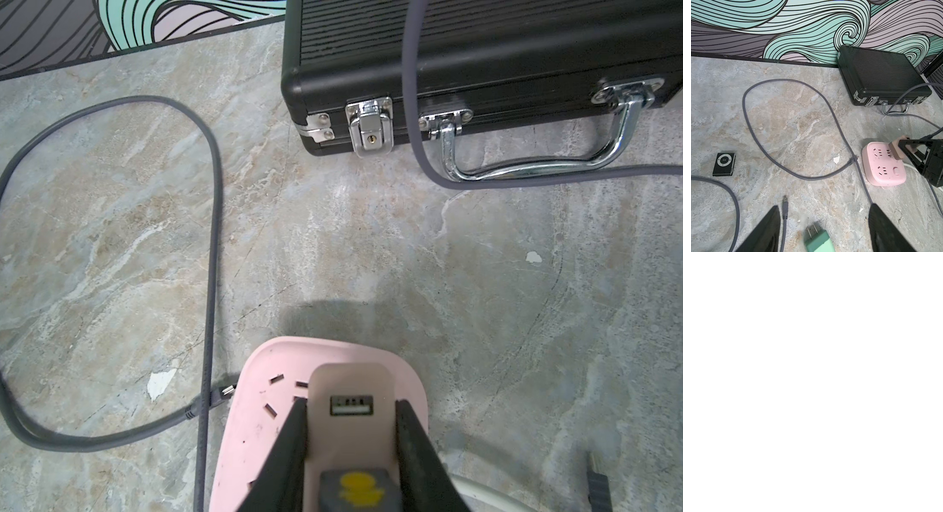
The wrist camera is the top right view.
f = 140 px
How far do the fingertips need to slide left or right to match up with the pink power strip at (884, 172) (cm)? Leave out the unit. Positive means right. 14.0
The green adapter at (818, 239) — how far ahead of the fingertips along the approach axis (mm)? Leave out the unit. 70
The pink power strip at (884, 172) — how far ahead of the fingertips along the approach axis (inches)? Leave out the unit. 7.3
